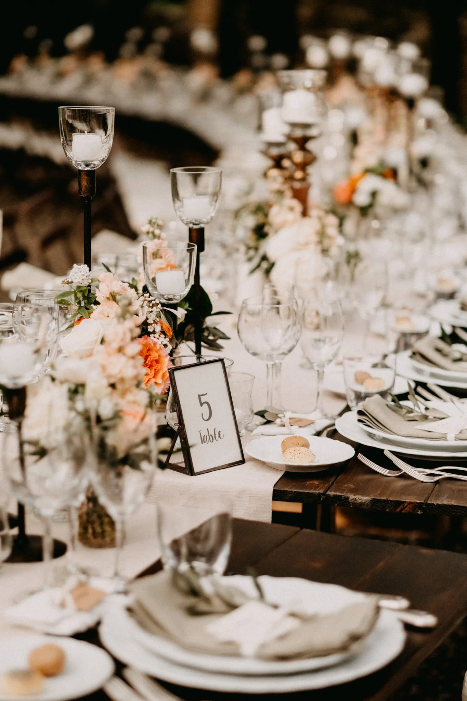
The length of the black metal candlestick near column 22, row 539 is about 0.21 m.
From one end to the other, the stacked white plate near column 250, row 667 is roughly 0.27 m.
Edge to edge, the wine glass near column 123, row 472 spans 0.06 m.
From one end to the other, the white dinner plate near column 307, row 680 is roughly 0.26 m.
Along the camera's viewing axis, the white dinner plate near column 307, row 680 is 1.27 m out.
